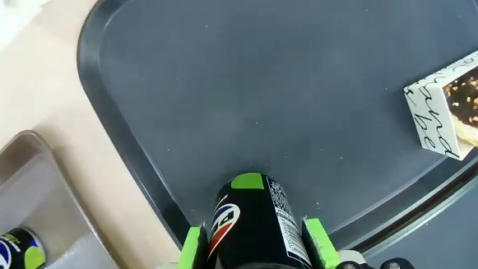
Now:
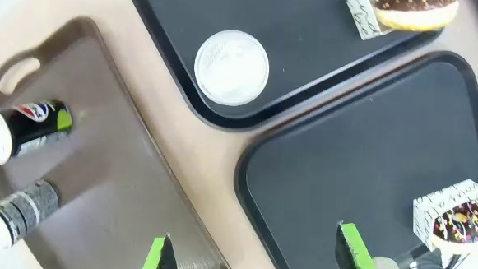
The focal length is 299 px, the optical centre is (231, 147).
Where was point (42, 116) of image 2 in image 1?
[4, 267]
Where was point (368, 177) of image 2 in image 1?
out of view
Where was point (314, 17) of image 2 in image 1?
[361, 122]
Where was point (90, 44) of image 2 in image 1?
[50, 163]
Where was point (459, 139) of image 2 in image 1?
out of view
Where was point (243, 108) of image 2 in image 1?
hidden
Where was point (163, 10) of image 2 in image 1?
[139, 120]
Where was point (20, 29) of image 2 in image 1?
out of view
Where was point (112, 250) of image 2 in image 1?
out of view
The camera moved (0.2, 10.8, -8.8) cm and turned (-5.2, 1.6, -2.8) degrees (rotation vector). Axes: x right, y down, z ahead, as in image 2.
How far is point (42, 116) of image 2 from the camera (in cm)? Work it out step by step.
Same point in image 1: (4, 267)
Lens distortion: too large to triangulate
Depth ≈ 27.4 cm
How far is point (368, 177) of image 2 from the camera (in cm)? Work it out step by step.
Same point in image 1: out of view, so can't triangulate
Depth ≈ 33.6 cm
